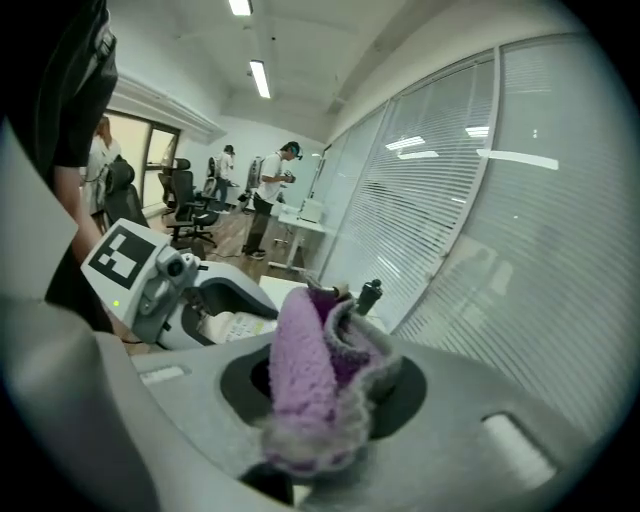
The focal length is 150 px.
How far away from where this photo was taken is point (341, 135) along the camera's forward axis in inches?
96.99

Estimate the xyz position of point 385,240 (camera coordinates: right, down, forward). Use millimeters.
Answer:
(371, -71, 875)

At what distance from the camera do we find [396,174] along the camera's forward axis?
0.88m

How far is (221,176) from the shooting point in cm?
272.3

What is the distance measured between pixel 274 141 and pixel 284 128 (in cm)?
44.1

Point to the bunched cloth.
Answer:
[317,386]

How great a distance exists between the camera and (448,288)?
0.47 meters

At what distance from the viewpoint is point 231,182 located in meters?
3.47

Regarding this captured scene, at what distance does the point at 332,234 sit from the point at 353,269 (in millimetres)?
680

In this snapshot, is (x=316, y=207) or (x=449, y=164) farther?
(x=316, y=207)

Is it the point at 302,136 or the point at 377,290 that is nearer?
the point at 377,290

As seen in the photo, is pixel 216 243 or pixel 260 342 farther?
pixel 216 243

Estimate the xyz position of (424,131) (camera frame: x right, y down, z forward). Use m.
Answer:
(0.608, -0.732, 0.669)

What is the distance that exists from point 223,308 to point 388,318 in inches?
29.63

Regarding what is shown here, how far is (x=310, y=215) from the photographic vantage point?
2.12 meters

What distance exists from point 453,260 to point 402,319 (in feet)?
1.12

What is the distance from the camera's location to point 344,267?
1.28 metres

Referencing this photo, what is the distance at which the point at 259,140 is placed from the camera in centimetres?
327.9
